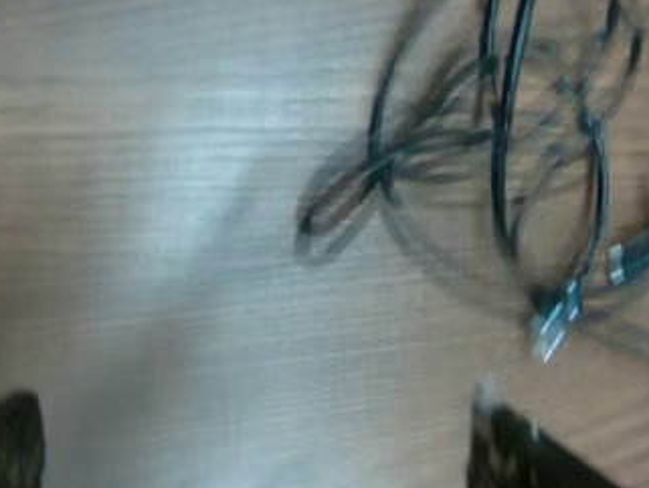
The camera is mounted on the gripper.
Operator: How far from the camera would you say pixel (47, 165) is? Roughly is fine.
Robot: Approximately 25 cm
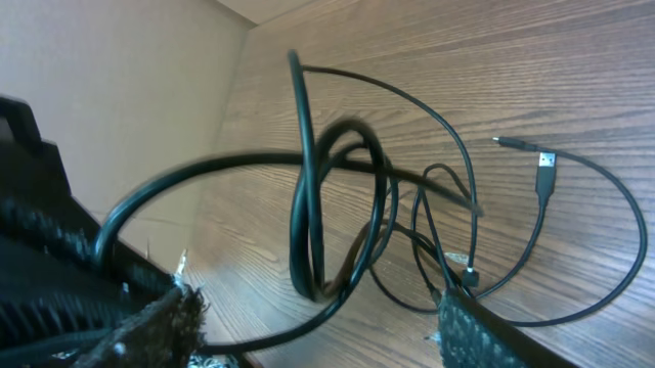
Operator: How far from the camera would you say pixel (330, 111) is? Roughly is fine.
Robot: Approximately 59 cm
